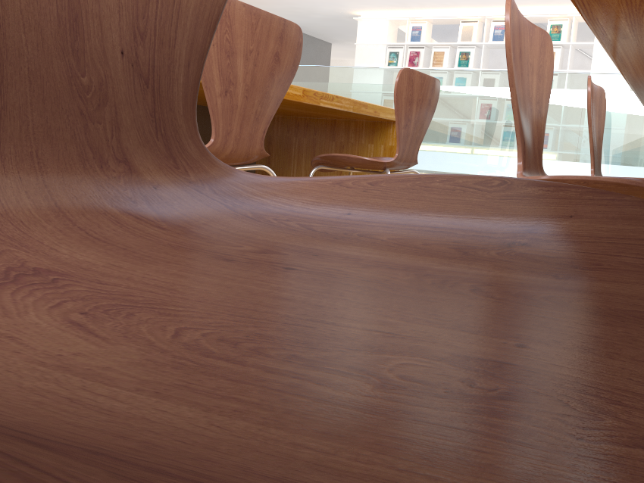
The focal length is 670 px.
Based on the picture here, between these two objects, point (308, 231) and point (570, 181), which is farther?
point (570, 181)

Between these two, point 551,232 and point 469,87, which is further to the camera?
point 469,87

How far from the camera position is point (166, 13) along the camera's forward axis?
0.34m

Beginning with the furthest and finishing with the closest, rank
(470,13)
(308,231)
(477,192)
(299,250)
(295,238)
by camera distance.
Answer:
(470,13) → (477,192) → (308,231) → (295,238) → (299,250)

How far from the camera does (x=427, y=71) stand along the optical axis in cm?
292

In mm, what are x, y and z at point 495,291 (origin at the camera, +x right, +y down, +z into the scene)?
(59, 17, 227)

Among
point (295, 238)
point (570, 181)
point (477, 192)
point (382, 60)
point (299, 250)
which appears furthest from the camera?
point (382, 60)

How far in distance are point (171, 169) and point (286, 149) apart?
284 cm

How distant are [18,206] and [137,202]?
0.19ft

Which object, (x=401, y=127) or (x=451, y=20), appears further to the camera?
(x=451, y=20)

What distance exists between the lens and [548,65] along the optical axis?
139cm

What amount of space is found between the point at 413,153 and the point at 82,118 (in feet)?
6.92

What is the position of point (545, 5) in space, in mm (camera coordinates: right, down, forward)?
(2675, -2830, 7966)

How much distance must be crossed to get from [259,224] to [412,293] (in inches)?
5.2

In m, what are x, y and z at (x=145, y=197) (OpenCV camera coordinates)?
(-0.08, -0.02, 0.31)

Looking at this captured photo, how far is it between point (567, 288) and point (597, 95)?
84.3 inches

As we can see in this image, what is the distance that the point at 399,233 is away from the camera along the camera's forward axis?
0.34 metres

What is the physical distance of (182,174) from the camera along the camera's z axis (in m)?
0.34

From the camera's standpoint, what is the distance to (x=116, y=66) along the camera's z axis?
31cm

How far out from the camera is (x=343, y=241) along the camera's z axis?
1.04 ft

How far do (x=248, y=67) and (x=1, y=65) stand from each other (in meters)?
1.18

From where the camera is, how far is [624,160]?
263 centimetres

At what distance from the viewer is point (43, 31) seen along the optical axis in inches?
10.9
